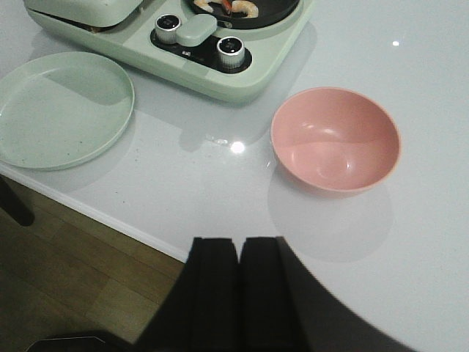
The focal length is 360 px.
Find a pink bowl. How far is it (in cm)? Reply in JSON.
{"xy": [335, 139], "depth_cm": 43.1}
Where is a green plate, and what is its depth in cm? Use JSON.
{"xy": [67, 102], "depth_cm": 47.1}
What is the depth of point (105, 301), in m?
1.098
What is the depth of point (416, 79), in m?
0.500
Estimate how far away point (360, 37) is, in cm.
54.3
